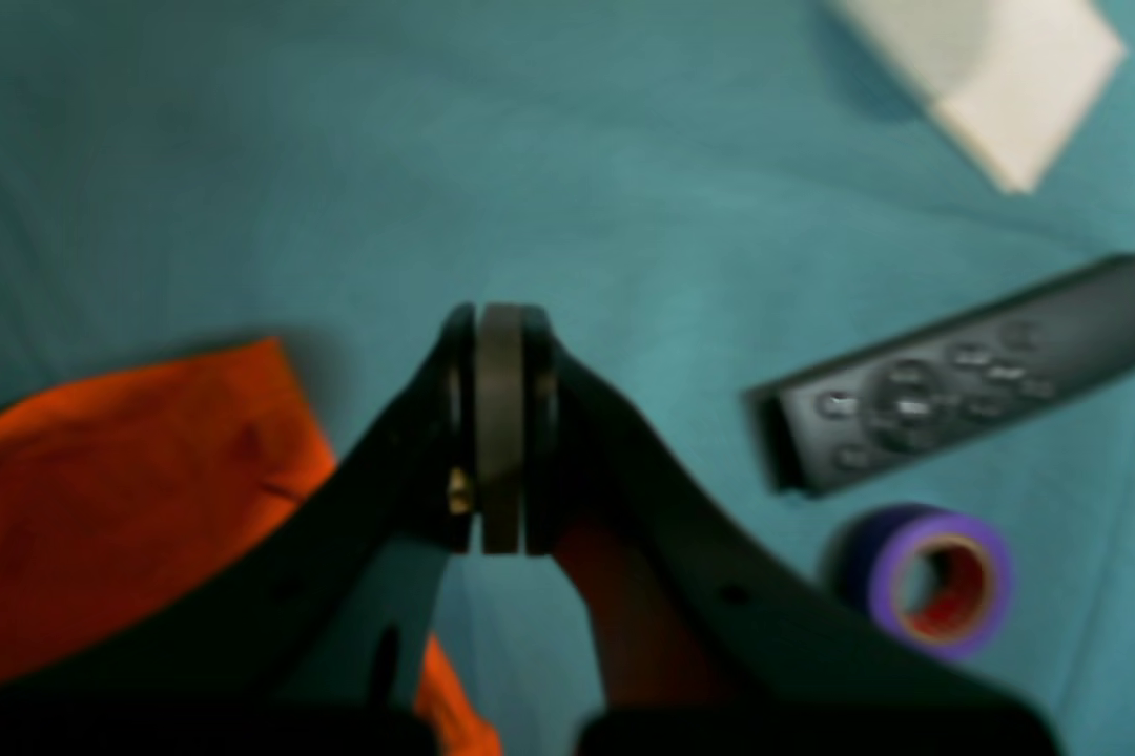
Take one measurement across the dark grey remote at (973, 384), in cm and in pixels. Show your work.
True size ≈ 4.0 cm
Endpoints: (948, 318), (991, 431)
Apparent size = √((991 − 948)² + (431 − 318)²) = 121 px
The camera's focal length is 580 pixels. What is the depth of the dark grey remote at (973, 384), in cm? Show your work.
Depth = focal length × true size / apparent size = 580 × 4.0 / 121 = 19.2 cm
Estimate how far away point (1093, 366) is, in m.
0.194
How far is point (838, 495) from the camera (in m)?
0.198
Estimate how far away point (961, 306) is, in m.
0.200
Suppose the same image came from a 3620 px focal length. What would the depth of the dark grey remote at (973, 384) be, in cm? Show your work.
Depth = focal length × true size / apparent size = 3620 × 4.0 / 121 = 119.7 cm
